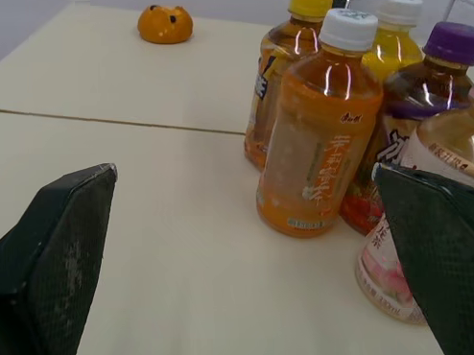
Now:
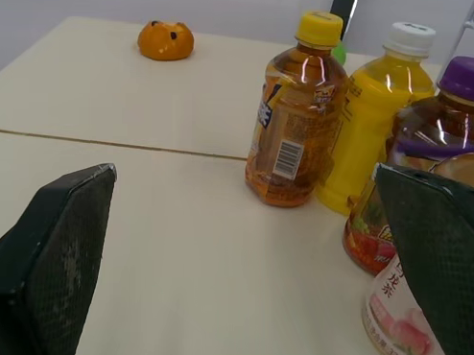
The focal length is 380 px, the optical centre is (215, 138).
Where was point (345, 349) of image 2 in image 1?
[339, 300]
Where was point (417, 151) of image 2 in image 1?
[404, 112]
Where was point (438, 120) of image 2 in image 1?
[424, 83]
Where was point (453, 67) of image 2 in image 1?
[436, 32]
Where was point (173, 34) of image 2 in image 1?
[172, 17]
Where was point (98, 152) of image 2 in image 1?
[102, 130]
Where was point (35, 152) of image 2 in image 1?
[42, 130]
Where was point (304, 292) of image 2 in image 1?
[301, 251]
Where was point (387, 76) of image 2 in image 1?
[377, 46]
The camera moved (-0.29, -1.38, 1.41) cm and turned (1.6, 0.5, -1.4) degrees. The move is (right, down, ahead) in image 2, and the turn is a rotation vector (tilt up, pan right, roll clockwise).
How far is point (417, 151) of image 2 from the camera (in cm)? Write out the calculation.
In image 1: (404, 112)
Lens distortion: small
With the camera's turn undone = (404, 112) rotated by (-1.6, -0.5, 1.4) degrees = (400, 127)
Parallax in y = 127 - 151 = -24 px
Pixels from centre = 127 - 138 = -11 px
Depth = (focal length * move down - pixels from centre * move ahead) / parallax = (380 * (-1.38) - (-11) * 1.41) / (-24) = (-524.4 - (-15.51)) / (-24) = -508.89 / (-24) = 21.2 cm
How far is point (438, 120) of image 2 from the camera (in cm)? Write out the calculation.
In image 1: (424, 83)
Lens distortion: small
With the camera's turn undone = (424, 83) rotated by (-1.6, -0.5, 1.4) degrees = (420, 99)
Parallax in y = 99 - 120 = -21 px
Pixels from centre = 99 - 138 = -39 px
Depth = (focal length * move down - pixels from centre * move ahead) / parallax = (380 * (-1.38) - (-39) * 1.41) / (-21) = (-524.4 - (-54.99)) / (-21) = -469.41 / (-21) = 22.4 cm
